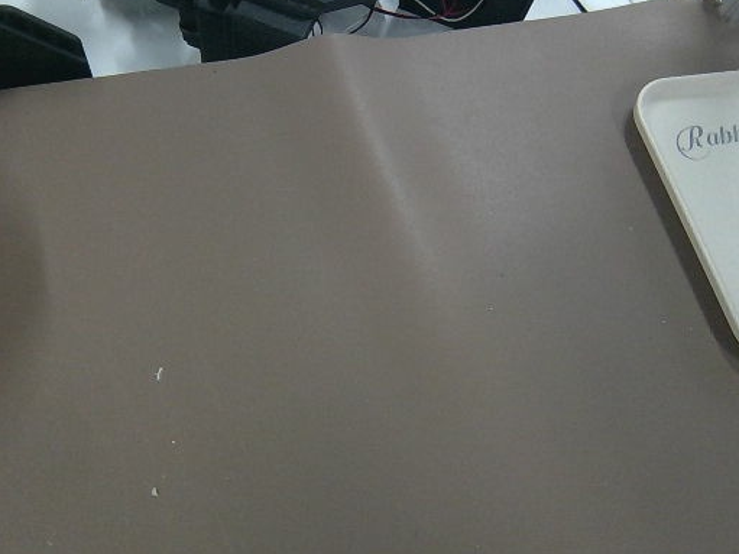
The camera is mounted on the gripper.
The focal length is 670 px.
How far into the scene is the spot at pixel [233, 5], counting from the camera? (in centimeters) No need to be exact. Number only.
46
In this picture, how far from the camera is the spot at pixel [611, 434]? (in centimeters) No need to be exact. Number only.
38
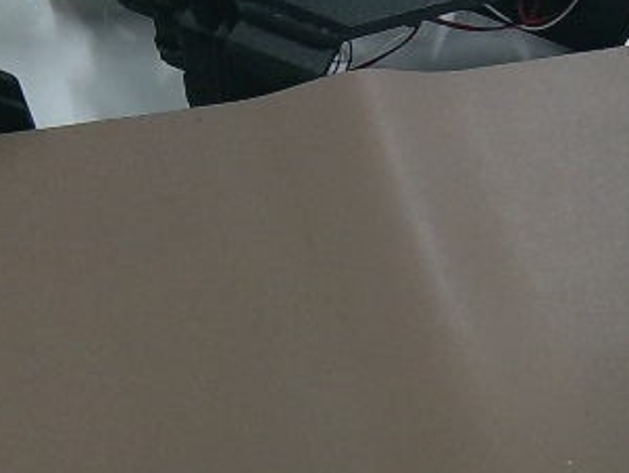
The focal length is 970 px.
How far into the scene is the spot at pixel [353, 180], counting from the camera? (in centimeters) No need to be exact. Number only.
47
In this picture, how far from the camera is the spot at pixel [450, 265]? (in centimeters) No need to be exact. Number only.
45
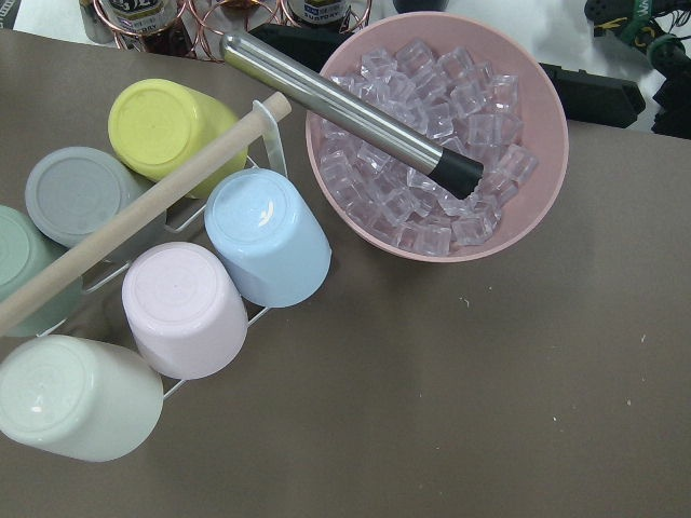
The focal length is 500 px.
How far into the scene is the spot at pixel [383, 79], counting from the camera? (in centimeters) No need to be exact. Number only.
40
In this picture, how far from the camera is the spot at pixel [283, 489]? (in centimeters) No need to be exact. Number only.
41
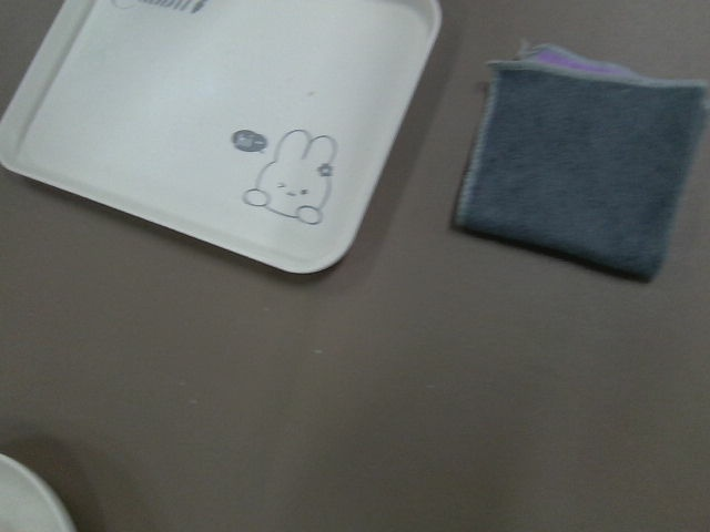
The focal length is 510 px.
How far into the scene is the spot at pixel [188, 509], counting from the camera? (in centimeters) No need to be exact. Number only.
33
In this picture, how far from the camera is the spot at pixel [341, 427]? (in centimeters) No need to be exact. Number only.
32
